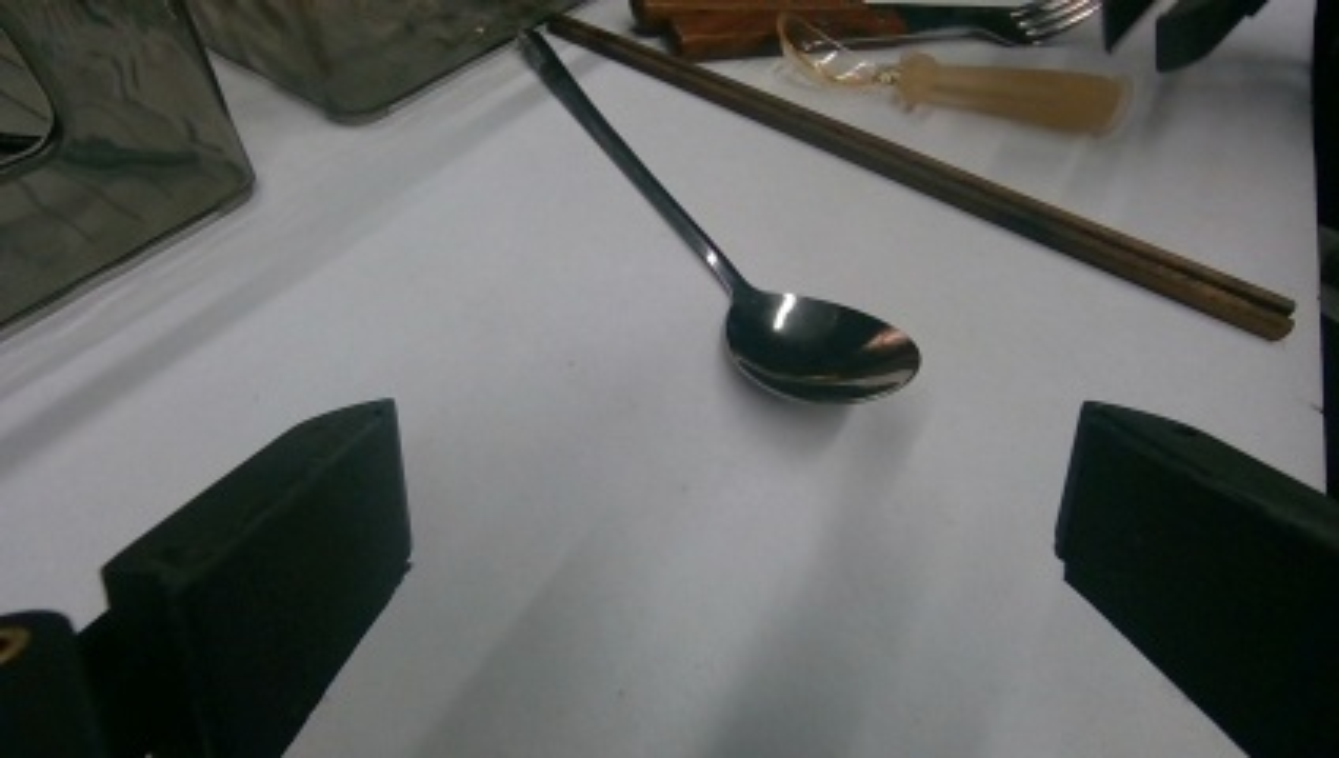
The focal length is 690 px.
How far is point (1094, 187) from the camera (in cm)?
23.1
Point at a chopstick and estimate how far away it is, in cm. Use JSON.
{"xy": [1182, 279], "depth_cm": 19.8}
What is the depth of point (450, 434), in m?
0.145
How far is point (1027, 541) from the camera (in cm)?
14.8
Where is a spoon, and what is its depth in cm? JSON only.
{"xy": [816, 352], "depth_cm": 15.4}
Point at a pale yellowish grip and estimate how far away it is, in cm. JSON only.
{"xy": [1065, 102], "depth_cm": 23.9}
